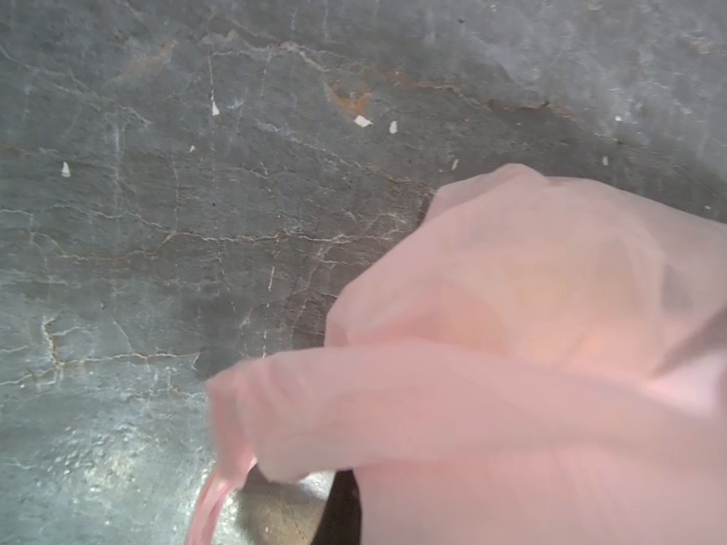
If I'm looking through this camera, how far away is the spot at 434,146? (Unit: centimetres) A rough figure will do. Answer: 15 cm.
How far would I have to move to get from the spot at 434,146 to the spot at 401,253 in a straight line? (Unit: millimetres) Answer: 49 mm.
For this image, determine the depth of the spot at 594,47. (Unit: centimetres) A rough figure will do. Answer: 17 cm.
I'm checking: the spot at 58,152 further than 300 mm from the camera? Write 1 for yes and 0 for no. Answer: 0
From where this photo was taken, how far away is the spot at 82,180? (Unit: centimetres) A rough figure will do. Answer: 12 cm.
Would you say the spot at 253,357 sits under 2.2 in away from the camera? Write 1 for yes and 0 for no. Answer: 0
